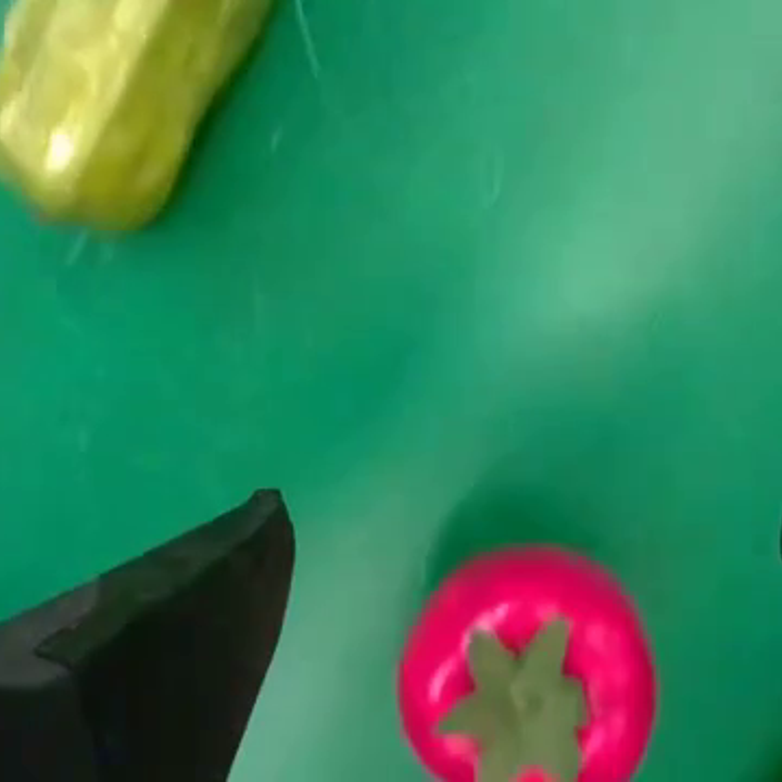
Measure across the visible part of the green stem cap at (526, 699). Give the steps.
Physical span ≈ 2.9 cm
Endpoints: (461, 699), (585, 699)
Span in pixels = 585 − 461 = 124 px
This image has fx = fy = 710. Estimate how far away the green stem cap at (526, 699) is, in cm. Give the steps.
Distance = focal length × physical span / span in pixels = 710 × 2.9 / 124 = 16.6 cm
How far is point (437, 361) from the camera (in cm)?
21.0
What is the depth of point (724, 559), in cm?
22.2
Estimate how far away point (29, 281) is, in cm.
20.2
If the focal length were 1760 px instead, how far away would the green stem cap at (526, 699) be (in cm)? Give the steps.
Distance = focal length × physical span / span in pixels = 1760 × 2.9 / 124 = 41.2 cm
